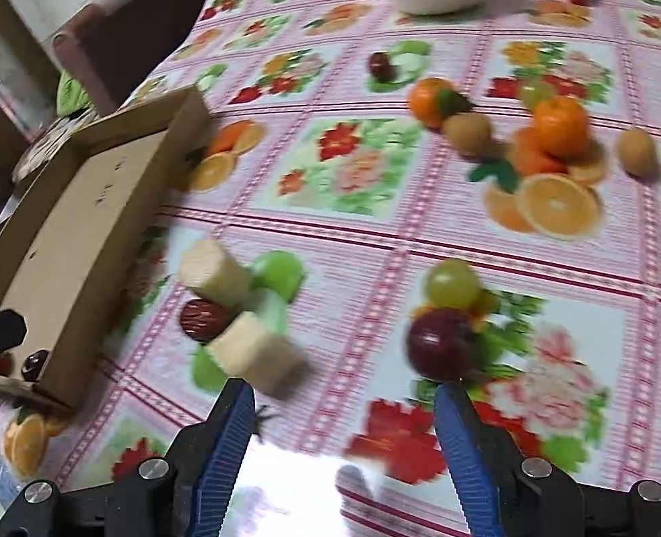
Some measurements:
Which has the lower depth value, pixel x=248, y=340 or pixel x=462, y=68? Answer in a sentence. Pixel x=248, y=340 is closer.
Which lies at the greater depth: pixel x=570, y=290 or pixel x=211, y=164? Tell me briefly. Pixel x=211, y=164, I'd say.
How far does pixel x=220, y=115 lie from the point of view of this shot? Tell me briefly. Roughly 0.373 metres from the viewpoint.
Pixel x=468, y=234 vs pixel x=64, y=498: is the first one nearer the camera? nope
Straight-line distance, pixel x=220, y=115 to pixel x=462, y=68? Tell me briefly. roughly 0.226 metres
Report the point-to-point distance between pixel x=64, y=498 and pixel x=570, y=290. Answer in a sentence. My estimate is 0.191 metres.
